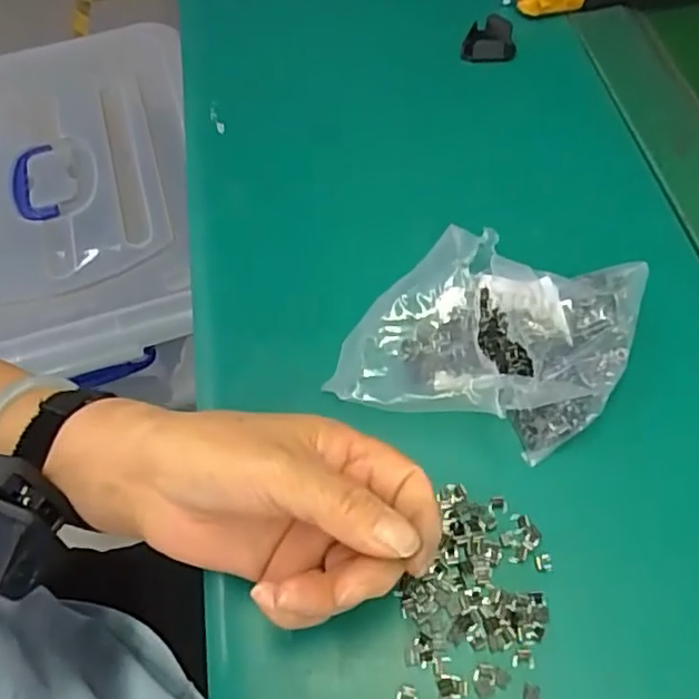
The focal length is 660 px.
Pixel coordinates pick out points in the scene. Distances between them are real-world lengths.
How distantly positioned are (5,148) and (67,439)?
38.37 inches

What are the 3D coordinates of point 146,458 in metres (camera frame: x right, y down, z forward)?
(-0.080, 0.043, 0.262)

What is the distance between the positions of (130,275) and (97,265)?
46 mm

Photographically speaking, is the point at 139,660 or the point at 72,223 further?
the point at 72,223

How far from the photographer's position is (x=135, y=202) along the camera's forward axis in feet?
2.98

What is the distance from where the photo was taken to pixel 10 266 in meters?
0.89

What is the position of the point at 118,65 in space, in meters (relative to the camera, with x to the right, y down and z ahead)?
(-0.384, -0.473, 1.099)

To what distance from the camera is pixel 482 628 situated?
0.29 meters

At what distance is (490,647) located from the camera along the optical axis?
29.0 cm

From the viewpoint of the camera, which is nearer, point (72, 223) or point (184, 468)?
point (184, 468)

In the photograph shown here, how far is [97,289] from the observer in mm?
866

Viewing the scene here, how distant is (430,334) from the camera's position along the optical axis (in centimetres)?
36.1

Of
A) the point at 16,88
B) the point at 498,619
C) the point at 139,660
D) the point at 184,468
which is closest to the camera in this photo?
the point at 184,468

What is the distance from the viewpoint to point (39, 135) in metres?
1.05

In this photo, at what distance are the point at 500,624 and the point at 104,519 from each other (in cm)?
17.8

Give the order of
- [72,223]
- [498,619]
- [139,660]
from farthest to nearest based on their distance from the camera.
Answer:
[72,223], [139,660], [498,619]

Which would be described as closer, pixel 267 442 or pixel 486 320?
pixel 267 442

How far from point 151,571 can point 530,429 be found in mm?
330

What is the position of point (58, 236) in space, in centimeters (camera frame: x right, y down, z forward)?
(-40.3, -15.6, 91.4)

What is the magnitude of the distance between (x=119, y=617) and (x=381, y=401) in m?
0.25

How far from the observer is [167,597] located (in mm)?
500

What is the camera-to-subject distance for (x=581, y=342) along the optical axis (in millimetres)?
338

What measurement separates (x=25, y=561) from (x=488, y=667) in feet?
0.64
